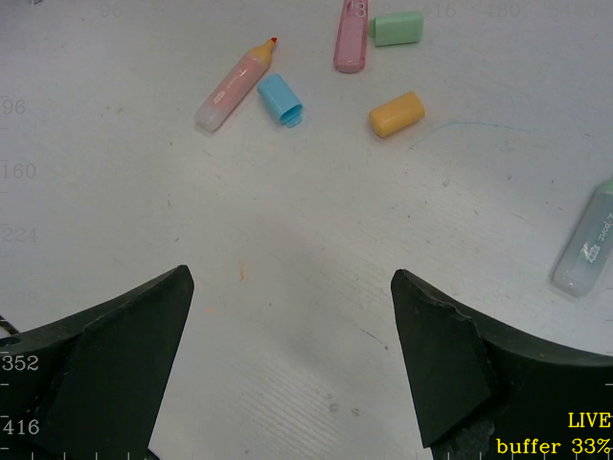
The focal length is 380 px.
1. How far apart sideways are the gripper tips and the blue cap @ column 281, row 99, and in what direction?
0.6 inches left
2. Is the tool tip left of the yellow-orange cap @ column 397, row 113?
yes
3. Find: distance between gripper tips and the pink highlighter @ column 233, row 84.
9.2 inches
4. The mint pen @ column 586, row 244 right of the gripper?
yes
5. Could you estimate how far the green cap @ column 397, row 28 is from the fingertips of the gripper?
10.3 inches
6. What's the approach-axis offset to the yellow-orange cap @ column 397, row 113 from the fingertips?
6.9 inches
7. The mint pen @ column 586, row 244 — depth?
10.0 inches
